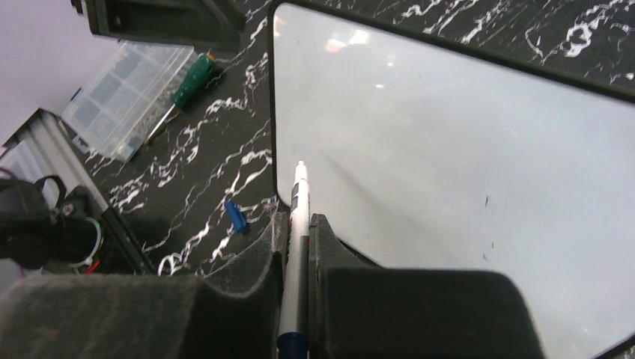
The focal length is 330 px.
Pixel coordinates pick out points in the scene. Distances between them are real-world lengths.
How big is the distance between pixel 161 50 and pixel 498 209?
1.631 feet

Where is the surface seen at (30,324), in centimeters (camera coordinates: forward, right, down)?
(3.0, -2.7, 1.3)

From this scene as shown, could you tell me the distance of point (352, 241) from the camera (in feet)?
1.037

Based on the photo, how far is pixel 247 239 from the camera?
385mm

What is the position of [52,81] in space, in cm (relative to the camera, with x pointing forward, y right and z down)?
(55.8, -46.1, -17.6)

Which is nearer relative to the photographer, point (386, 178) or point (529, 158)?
point (529, 158)

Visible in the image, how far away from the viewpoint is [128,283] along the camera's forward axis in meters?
0.033

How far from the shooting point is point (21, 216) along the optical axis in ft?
1.107

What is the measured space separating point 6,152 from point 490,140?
771 mm

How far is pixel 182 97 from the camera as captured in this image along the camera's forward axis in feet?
1.550

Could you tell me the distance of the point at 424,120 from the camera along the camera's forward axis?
205 millimetres

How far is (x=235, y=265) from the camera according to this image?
0.085 metres

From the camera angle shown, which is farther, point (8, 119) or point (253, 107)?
point (8, 119)

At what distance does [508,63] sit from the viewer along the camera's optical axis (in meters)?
0.161

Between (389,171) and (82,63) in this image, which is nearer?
(389,171)

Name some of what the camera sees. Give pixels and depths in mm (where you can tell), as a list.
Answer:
- white marker (299, 188): 171 mm
- clear compartment box (126, 96)

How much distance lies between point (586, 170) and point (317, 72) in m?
0.173

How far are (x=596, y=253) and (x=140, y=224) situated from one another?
1.564 ft
